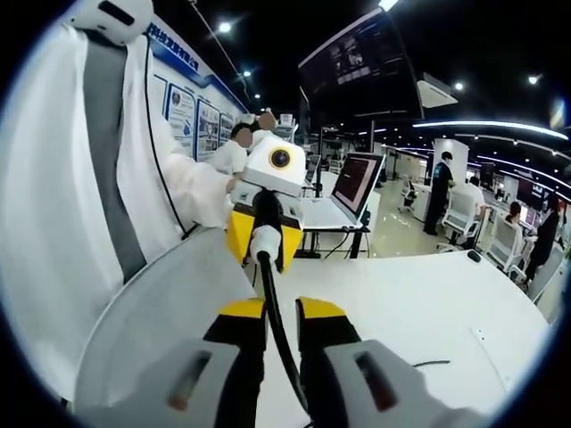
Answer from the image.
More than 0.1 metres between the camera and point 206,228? Yes.
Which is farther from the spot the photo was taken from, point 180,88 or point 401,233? point 401,233
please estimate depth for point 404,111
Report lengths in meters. 0.38
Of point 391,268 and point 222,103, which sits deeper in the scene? point 222,103
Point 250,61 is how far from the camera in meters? 2.41
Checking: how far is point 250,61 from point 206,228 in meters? 3.43
